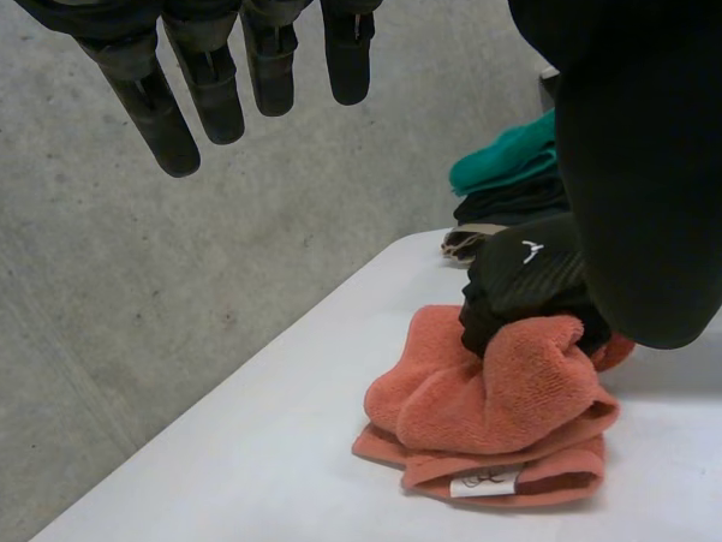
**Which is at less depth: point column 678, row 468 or point column 367, row 263?**
point column 678, row 468

**Of the two, point column 101, row 227 and point column 458, row 506, which one is farther back?**
point column 101, row 227

**distance from camera to point column 383, row 130 in meters?**
1.031

**Point column 97, row 440 — depth in meters?**
0.599

**Can you tell how far point column 23, row 328 is from the camera in meters?**
0.553

**Judging from the image, how far is point column 23, row 328 from point column 678, row 468 in meters?**
0.655

**Estimate the real-world distance between point column 383, row 130 and point column 97, row 440. In meters, please.**
0.782

